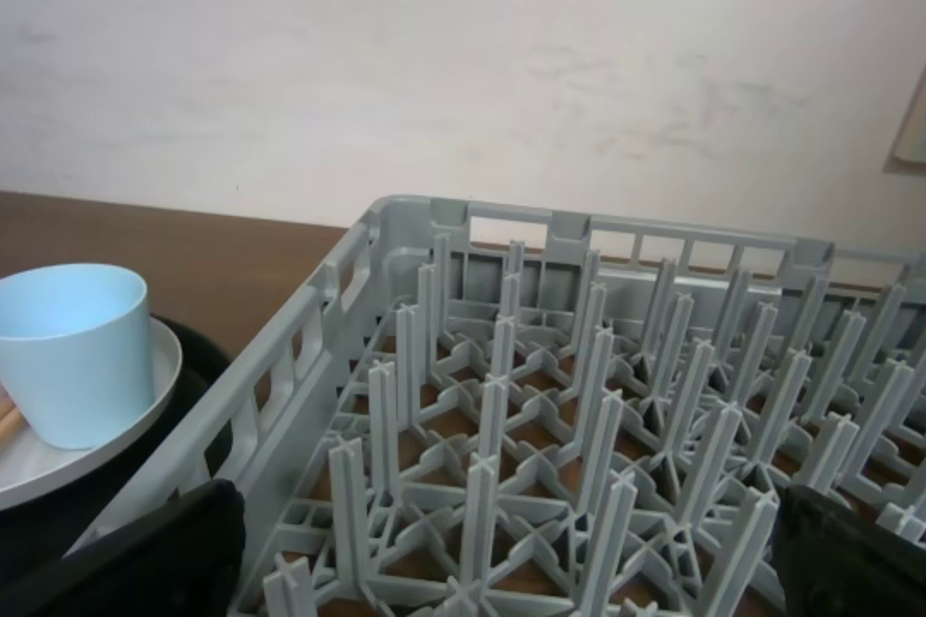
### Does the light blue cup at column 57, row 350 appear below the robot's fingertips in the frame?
No

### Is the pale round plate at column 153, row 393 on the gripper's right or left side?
Left

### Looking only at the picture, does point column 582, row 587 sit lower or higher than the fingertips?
Lower

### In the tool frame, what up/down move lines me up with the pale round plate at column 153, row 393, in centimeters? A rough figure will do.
11 centimeters down

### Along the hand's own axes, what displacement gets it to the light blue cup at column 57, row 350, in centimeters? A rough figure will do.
22 centimeters to the left, 6 centimeters down, 16 centimeters forward

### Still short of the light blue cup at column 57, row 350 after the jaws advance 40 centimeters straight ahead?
No

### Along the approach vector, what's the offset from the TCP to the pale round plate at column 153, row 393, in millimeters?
Roughly 204 millimeters

